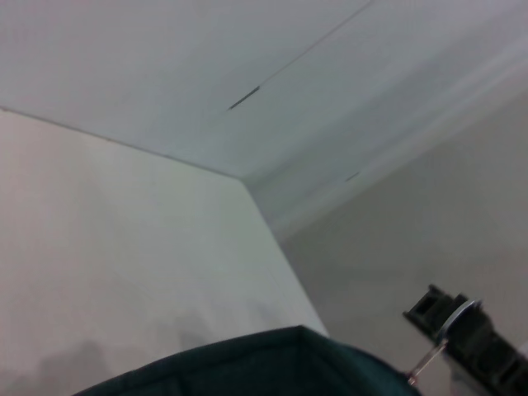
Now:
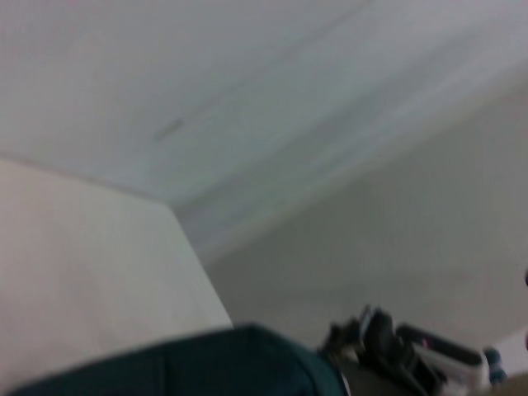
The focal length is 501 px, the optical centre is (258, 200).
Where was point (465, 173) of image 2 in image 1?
out of view
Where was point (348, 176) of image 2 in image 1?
[425, 145]
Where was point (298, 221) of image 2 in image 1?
[370, 194]
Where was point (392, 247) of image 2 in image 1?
[474, 219]
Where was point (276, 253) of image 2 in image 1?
[348, 228]
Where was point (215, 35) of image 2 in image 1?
out of view
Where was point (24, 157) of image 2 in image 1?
[104, 133]
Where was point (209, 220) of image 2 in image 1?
[281, 195]
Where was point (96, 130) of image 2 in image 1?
[173, 102]
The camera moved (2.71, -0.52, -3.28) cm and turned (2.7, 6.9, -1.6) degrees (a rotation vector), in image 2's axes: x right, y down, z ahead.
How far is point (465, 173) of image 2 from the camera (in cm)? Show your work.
Same point in image 1: out of view, so can't triangulate
Depth ≈ 153.3 cm
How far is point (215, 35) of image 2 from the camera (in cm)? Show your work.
Same point in image 1: out of view, so can't triangulate
Depth ≈ 48.1 cm
